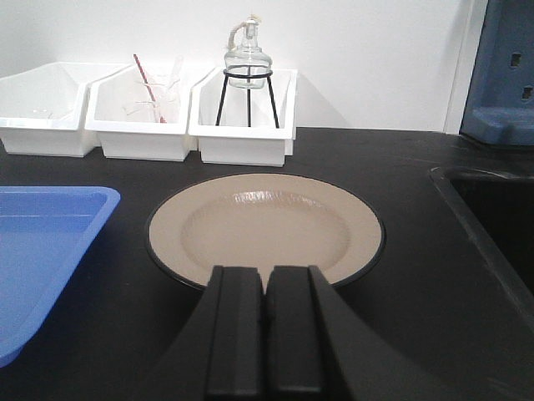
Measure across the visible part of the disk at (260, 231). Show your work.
Actual size: about 21.4 cm
Edge pixels: (148, 231), (381, 231)
Apparent size = 381 - 148 = 233 px
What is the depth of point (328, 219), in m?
0.430
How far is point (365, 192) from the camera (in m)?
0.565
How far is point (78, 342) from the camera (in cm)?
32.5
